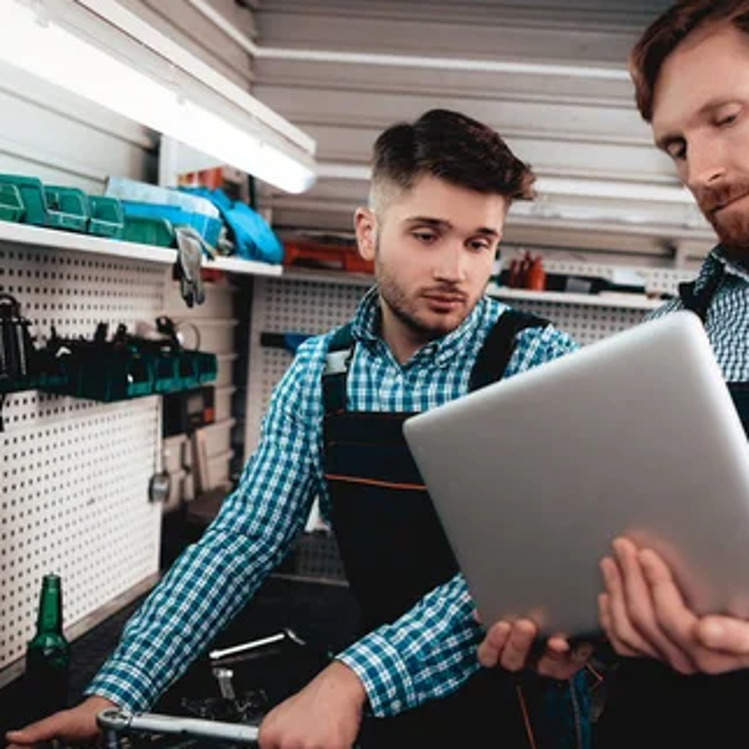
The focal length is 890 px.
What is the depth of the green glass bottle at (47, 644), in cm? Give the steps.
Edges: (48, 574), (47, 714)
Real size ≈ 29.7 cm
Apparent size = √((48 - 47)² + (714 - 574)²) = 140 px
Distance = focal length · real size / apparent size = 890 · 29.7 / 140 = 188.8 cm
